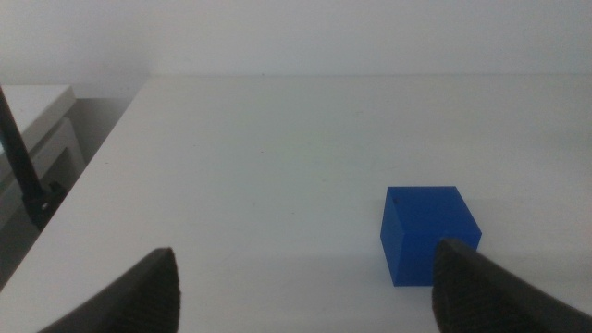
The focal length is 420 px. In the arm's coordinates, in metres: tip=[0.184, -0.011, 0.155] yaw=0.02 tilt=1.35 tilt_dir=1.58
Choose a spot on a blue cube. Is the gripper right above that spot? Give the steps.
Blue cube: pixel (428, 216)
Going straight down, the gripper lands: below the image
Gap right in the image ≈ 0.087 m
Gap up in the image ≈ 0.131 m
Image right, in the arm's axes = (cos(yaw), sin(yaw)) = (cos(0.02), sin(0.02)) = (1.000, 0.020)
Image up, in the arm's axes = (-sin(yaw), cos(yaw)) = (-0.020, 1.000)
Move = gap right × image right + gap up × image up = 0.087 × (1.000, 0.020) + 0.131 × (-0.020, 1.000) = (0.084, 0.133) m
New position = tip + move = (0.184, -0.011) + (0.084, 0.133) = (0.268, 0.122) m
Length of the move = √(0.084² + 0.133²) = 0.157 m
Lined up (within 0.02 m)? 0.157 ≥ 0.02, so no
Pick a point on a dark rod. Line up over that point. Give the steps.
Dark rod: pixel (21, 161)
Going straight down, the gripper lands: below the image
Gap right in the image ≈ -0.277 m
Gap up in the image ≈ 0.280 m
Image right, in the arm's axes = (cos(yaw), sin(yaw)) = (cos(0.02), sin(0.02)) = (1.000, 0.020)
Image up, in the arm's axes = (-sin(yaw), cos(yaw)) = (-0.020, 1.000)
Move = gap right × image right + gap up × image up = -0.277 × (1.000, 0.020) + 0.280 × (-0.020, 1.000) = (-0.283, 0.274) m
New position = tip + move = (0.184, -0.011) + (-0.283, 0.274) = (-0.099, 0.263) m
Length of the move = √((-0.283)² + 0.274²) = 0.394 m
Already lined up (within 0.02 m)? 0.394 ≥ 0.02, so no
